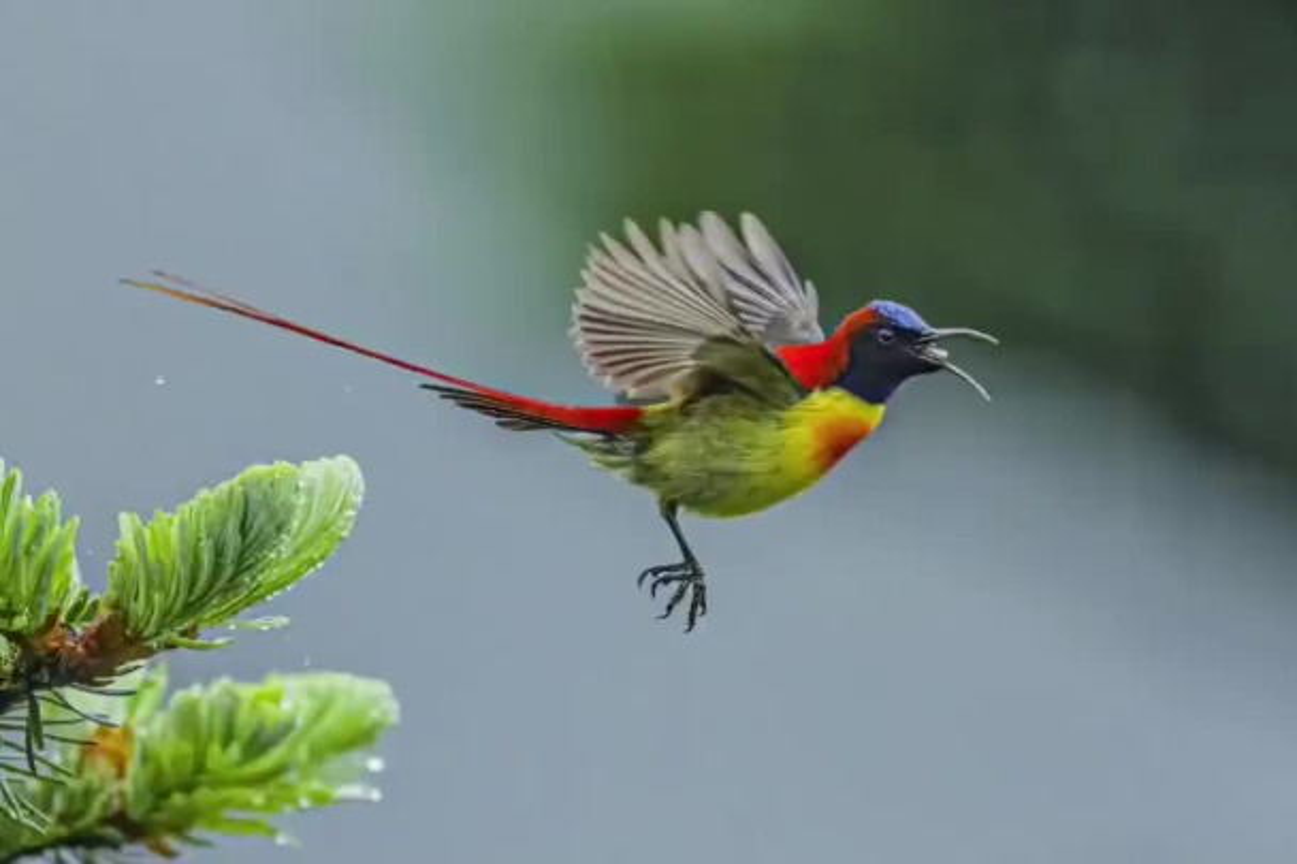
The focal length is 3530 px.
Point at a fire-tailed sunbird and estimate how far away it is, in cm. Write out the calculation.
Position in the image: (700, 374)
Edges: (137, 284), (982, 393)
Apparent span = sqrt((982 - 137)^2 + (393 - 284)^2) = 852 px
True span ≈ 17.0 cm
Distance = focal length * true span / apparent span = 3530 * 17.0 / 852 = 70.4 cm
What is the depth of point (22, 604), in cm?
52.7
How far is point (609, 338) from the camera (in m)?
0.704
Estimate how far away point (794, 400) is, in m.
0.708
